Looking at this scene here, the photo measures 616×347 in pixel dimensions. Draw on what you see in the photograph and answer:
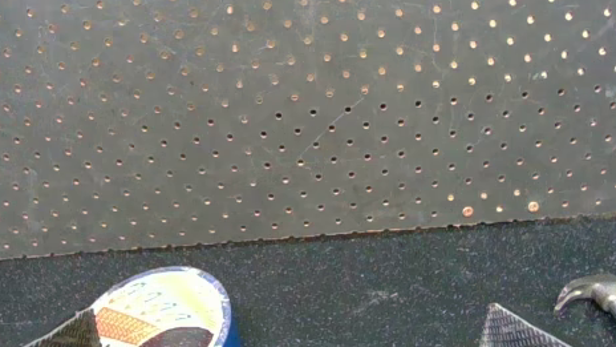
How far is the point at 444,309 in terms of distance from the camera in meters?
0.285

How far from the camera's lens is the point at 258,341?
0.274 m

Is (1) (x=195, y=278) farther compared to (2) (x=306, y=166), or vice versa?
(2) (x=306, y=166)

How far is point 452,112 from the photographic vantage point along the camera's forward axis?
1.051 feet

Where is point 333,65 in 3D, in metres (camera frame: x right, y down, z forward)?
(0.018, -0.076, 0.309)

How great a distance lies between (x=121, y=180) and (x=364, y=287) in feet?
0.676

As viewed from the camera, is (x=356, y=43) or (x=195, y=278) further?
(x=356, y=43)

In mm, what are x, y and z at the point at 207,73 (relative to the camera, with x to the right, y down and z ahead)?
(-72, -72, 311)

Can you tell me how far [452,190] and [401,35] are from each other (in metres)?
0.125

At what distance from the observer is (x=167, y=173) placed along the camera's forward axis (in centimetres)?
33.9

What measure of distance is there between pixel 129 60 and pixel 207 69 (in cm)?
5.7

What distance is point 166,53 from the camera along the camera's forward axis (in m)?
0.307

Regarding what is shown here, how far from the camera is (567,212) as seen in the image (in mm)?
349

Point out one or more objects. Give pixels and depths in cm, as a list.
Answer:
- blue tape roll (162, 342): 27.6 cm

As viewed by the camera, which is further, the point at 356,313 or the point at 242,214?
the point at 242,214

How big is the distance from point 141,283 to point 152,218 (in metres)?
0.106

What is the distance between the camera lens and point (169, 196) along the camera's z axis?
34.6 cm

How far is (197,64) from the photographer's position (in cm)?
30.9
